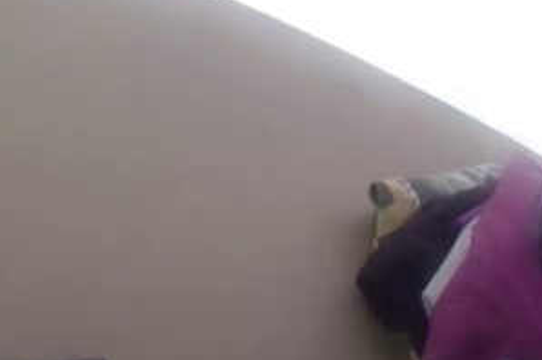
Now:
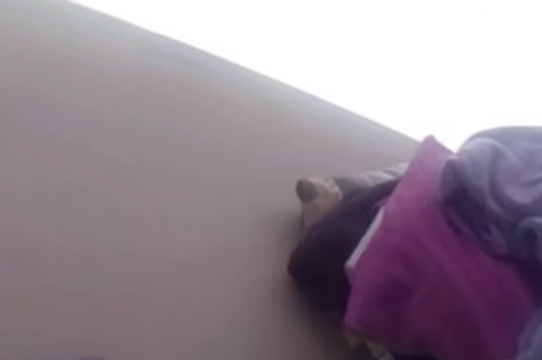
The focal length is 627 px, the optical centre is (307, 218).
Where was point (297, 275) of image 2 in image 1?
[366, 290]
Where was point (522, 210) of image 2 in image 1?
out of view
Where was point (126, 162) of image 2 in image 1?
[185, 148]
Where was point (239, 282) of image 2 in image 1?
[303, 293]
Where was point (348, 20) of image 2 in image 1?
out of view
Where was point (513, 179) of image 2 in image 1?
out of view
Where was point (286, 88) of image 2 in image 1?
[361, 64]
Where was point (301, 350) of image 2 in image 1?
out of view
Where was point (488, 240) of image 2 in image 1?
out of view
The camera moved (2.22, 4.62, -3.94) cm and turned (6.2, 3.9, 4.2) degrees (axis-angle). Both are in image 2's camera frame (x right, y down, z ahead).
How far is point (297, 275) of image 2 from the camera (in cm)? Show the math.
Same point in image 1: (366, 290)
Lens distortion: small
Corrected for the turn = (366, 290) rotated by (-6.2, -3.9, -4.2) degrees = (332, 356)
Shift in y = 356 - 275 = 81 px
Pixels from centre = 356 - 218 = 138 px
Depth = (focal length * move down - pixels from centre * move ahead) / shift = (627 * 4.62 - 138 * (-3.94)) / 81 = (2896.74 - (-543.72)) / 81 = 3440.46 / 81 = 42.5 cm
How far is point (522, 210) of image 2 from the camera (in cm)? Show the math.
Same point in image 1: out of view, so can't triangulate
Estimated depth ~ 34.8 cm
